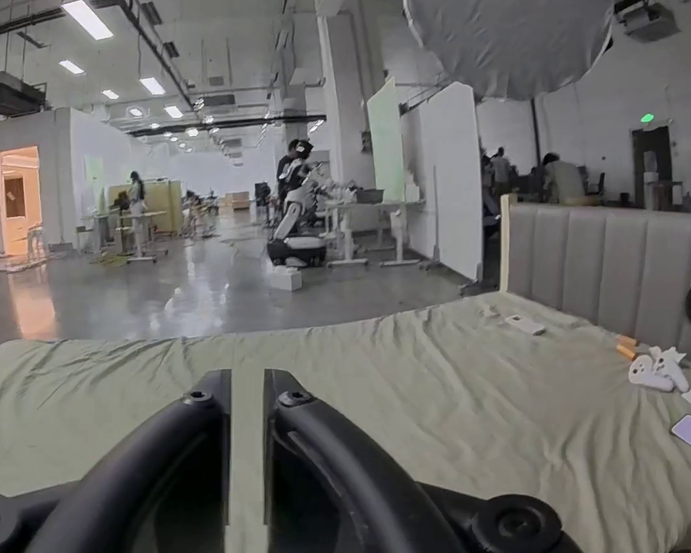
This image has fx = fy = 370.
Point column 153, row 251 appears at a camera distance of 5.58m.
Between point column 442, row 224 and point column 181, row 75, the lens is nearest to point column 442, row 224.
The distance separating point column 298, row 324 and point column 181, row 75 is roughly 7.33m.
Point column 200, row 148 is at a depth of 6.94m.
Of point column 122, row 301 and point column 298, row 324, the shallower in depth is point column 298, row 324.
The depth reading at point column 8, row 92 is 3.91m.
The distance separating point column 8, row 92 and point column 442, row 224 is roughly 7.29m.
